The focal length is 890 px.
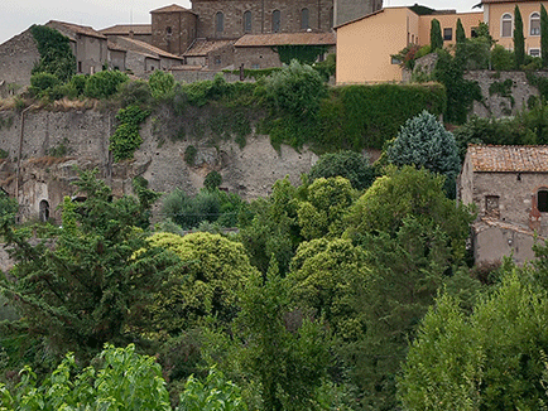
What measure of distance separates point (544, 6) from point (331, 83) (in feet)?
38.7

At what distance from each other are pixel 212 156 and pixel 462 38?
48.0 feet

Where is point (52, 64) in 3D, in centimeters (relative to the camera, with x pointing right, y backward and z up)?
(-1216, -4833, 773)

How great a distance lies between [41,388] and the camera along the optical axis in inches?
387

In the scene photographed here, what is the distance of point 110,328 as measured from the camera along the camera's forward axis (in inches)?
675

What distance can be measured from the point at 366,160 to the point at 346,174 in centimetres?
211

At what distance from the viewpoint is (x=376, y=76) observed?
4636 cm

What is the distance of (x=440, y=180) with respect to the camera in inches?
1195

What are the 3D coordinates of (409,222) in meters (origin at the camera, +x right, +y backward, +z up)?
(3.72, -24.71, -0.46)

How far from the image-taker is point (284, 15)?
56.7m

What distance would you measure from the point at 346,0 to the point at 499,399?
43048mm

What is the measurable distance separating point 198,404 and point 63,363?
165 centimetres

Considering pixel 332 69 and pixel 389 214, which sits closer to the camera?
pixel 389 214

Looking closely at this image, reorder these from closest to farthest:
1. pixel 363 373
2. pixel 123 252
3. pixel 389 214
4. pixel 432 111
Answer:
1. pixel 123 252
2. pixel 363 373
3. pixel 389 214
4. pixel 432 111

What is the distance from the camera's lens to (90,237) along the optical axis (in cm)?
1746

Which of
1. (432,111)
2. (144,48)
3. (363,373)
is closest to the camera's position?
(363,373)

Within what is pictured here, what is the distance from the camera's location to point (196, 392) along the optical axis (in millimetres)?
8622

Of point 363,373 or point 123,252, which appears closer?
point 123,252

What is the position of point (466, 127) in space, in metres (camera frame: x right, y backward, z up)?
(8.64, -40.48, 3.50)

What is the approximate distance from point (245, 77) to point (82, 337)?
102 ft

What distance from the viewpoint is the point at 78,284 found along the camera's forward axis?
670 inches

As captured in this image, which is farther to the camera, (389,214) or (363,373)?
(389,214)

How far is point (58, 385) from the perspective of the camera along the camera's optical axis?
868cm
